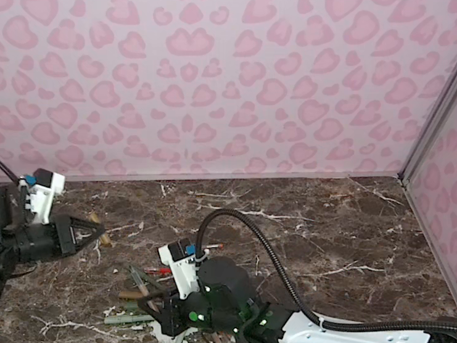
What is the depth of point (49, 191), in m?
0.743
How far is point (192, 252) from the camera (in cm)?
73.2
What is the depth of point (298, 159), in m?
1.239
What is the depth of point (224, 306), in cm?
66.4
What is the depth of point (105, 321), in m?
0.963
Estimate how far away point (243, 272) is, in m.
0.646
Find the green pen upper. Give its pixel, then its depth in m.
(168, 290), 0.754 m
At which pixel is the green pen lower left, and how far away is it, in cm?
(121, 318), 96.3 cm
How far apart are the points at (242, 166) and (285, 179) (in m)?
0.120
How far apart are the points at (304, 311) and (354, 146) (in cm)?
74.8
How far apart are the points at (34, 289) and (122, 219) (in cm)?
27.0
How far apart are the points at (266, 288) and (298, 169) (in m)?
0.403
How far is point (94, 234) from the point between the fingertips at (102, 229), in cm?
2.4
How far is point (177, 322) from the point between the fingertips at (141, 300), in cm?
10.5
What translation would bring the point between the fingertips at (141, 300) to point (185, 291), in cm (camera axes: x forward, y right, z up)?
-7.4, 7.5, 2.8
